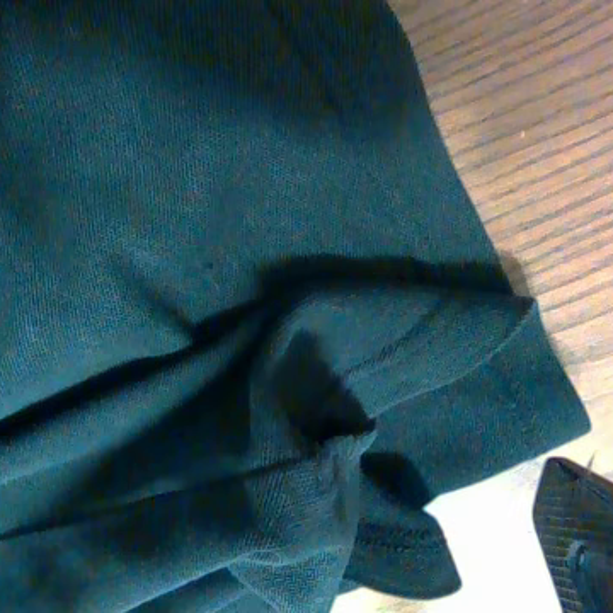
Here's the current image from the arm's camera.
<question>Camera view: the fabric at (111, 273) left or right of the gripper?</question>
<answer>left</answer>
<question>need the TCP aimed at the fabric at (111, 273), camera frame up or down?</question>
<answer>up</answer>
